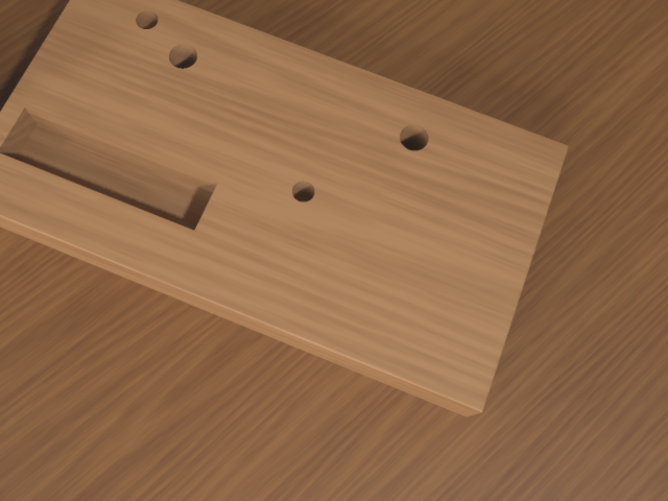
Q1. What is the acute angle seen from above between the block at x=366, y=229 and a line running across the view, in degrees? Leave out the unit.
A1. 22

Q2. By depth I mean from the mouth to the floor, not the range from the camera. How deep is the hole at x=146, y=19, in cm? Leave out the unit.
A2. 0.8

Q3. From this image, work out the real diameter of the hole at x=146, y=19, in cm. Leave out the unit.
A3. 0.9

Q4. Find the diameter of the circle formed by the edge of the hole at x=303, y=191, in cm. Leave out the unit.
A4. 0.9

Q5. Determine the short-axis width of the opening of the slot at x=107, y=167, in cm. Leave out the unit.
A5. 2.0

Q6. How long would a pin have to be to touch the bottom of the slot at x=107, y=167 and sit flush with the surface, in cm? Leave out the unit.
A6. 1.3

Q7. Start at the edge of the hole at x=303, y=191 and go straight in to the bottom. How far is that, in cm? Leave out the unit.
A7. 1.1

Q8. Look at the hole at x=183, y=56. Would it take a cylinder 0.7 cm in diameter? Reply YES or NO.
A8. YES

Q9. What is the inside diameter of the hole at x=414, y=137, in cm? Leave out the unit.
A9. 1.1

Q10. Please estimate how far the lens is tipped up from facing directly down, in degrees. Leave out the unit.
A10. 17

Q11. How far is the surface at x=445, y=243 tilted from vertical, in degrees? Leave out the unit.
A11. 90

